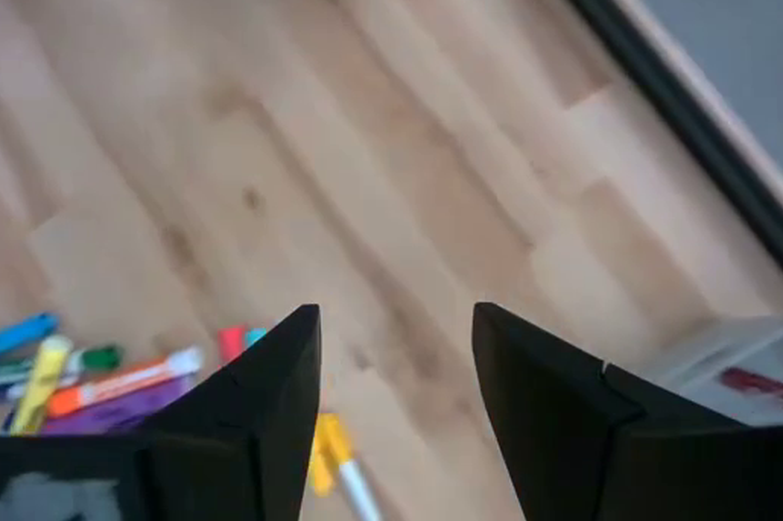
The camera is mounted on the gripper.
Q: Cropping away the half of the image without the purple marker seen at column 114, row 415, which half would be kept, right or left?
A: Left
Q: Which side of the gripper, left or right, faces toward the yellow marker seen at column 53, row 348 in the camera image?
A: Left
